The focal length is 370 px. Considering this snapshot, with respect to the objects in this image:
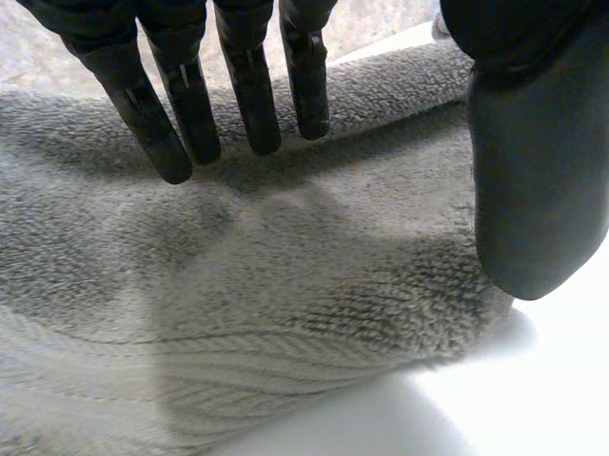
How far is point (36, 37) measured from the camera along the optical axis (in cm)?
51.4

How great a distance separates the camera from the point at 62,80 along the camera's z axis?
542 mm

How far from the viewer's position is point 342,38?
763 mm

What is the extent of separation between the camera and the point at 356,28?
0.774 meters

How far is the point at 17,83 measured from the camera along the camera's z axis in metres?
0.518

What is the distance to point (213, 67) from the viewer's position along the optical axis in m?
0.649

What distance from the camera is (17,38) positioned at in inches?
19.87

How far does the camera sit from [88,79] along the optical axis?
1.831 ft
